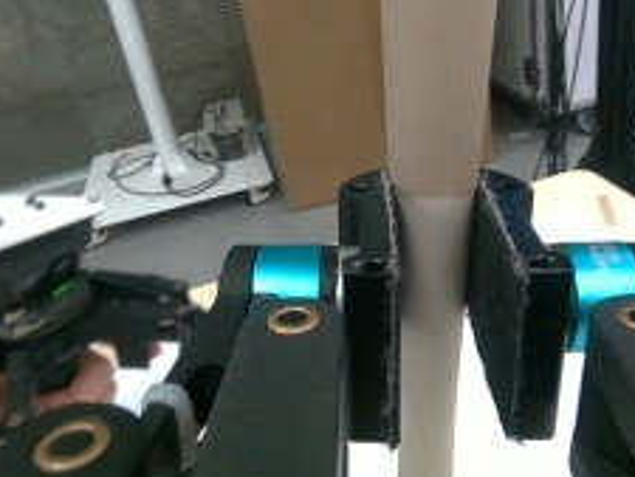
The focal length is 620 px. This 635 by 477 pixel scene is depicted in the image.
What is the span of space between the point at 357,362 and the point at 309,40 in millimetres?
1876

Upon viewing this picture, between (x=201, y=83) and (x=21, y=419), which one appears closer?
(x=21, y=419)

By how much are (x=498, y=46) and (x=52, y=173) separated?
6.482 ft

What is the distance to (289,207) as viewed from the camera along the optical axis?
7.037ft

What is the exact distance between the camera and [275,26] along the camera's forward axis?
181.3cm

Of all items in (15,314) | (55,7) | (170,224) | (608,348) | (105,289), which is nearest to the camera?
(608,348)

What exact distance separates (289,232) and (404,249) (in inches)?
76.33

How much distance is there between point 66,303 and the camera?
32.3 cm

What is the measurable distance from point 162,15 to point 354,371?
2.586m

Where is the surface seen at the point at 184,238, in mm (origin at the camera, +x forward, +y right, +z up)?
(2131, -445, 3)

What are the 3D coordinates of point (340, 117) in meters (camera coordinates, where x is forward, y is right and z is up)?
(1.987, 0.076, 0.397)

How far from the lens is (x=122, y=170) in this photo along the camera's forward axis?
251.0 centimetres

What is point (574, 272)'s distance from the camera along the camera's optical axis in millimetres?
78

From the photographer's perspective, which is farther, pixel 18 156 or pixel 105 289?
pixel 18 156

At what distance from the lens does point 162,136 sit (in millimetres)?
2198

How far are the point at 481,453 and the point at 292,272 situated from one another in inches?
14.34

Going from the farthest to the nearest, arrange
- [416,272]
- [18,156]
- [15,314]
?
[18,156] → [15,314] → [416,272]

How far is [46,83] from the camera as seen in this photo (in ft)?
8.360

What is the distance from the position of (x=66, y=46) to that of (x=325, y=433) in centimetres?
275.2

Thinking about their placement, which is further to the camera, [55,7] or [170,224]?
[55,7]

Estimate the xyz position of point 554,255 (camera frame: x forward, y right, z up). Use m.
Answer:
(0.076, 0.030, -0.002)

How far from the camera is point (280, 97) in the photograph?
1.923m

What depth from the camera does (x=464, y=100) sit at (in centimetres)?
8.3
